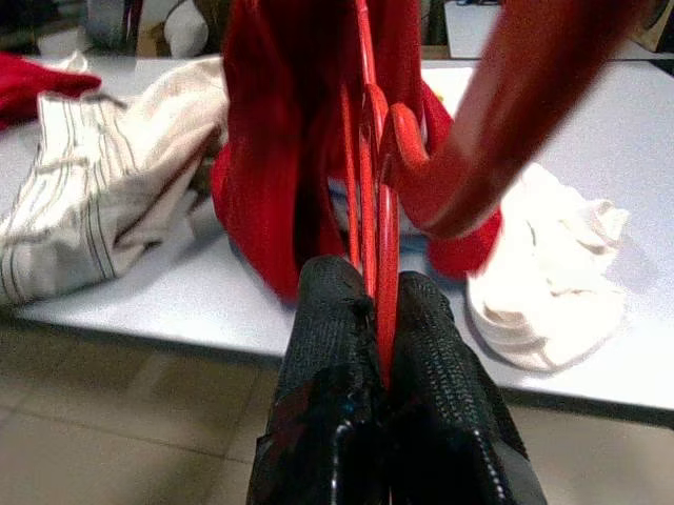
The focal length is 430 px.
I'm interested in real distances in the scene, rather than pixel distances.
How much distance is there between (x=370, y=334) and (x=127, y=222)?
0.978 feet

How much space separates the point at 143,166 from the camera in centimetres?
33.8

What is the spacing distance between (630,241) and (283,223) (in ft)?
0.87

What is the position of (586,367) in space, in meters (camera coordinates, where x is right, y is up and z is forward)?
(0.138, -0.067, 0.233)

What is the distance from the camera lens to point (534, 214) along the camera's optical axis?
0.31 metres

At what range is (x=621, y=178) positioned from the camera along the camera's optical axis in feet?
1.27

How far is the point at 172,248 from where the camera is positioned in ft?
1.08

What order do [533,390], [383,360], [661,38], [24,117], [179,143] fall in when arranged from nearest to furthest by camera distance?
1. [383,360]
2. [533,390]
3. [179,143]
4. [24,117]
5. [661,38]

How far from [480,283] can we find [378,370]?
216 millimetres

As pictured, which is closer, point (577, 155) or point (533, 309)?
point (533, 309)

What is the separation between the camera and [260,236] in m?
0.24

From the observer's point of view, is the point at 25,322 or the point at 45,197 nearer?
the point at 25,322

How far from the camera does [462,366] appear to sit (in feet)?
0.20

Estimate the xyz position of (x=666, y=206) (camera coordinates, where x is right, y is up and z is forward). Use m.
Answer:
(0.276, 0.035, 0.350)

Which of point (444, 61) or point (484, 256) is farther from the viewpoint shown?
point (444, 61)

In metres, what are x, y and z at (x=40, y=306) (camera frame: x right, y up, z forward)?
(-0.201, -0.040, 0.281)

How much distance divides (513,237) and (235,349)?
20.3cm

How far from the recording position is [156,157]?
0.34 m

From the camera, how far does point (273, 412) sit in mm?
61

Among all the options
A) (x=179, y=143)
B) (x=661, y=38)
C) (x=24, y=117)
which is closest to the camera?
(x=179, y=143)

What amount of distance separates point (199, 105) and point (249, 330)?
24.6cm

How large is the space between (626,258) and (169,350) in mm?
322

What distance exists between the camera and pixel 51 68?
630 millimetres
